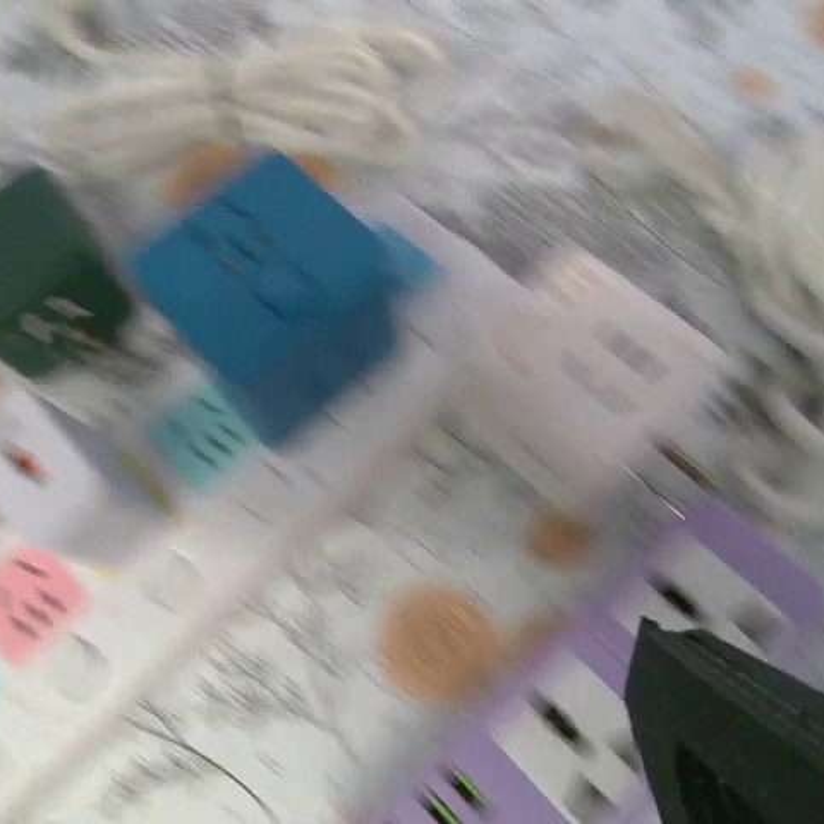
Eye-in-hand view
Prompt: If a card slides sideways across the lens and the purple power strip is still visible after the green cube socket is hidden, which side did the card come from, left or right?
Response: left

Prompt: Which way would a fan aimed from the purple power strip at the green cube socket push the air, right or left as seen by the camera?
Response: left

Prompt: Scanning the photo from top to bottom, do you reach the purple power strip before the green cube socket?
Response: no

